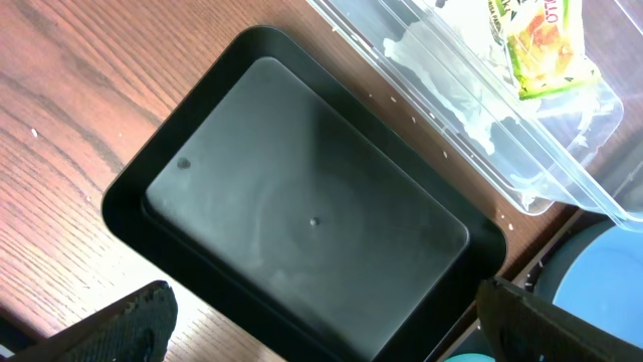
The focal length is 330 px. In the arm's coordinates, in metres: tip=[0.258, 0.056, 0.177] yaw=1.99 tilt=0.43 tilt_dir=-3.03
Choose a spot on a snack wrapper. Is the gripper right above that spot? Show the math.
Snack wrapper: pixel (537, 25)
Spot straight below the gripper: (292, 210)
Offset right in the picture ≈ 0.174 m
Offset up in the picture ≈ 0.143 m
Picture right, in the arm's axes = (cos(yaw), sin(yaw)) = (cos(1.99), sin(1.99)) = (-0.407, 0.913)
Picture up, in the arm's axes = (-sin(yaw), cos(yaw)) = (-0.913, -0.407)
Move = offset right × picture right + offset up × picture up = 0.174 × (-0.407, 0.913) + 0.143 × (-0.913, -0.407) = (-0.201, 0.101) m
Target = tip + move = (0.258, 0.056) + (-0.201, 0.101) = (0.057, 0.157) m
Length of the move = √((-0.201)² + 0.101²) = 0.225 m
Lined up (within 0.02 m)? 0.225 ≥ 0.02, so no
